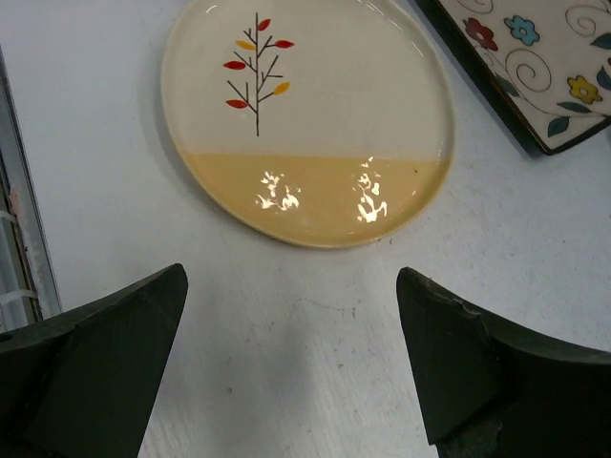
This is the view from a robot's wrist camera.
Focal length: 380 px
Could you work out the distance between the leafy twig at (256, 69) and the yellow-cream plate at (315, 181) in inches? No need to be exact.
4 in
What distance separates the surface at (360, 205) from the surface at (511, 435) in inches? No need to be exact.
8 in
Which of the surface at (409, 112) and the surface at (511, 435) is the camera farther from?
the surface at (409, 112)
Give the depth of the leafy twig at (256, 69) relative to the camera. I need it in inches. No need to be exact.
11 in
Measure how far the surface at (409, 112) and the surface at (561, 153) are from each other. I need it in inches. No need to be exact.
6 in
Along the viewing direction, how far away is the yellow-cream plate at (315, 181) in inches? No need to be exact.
10 in
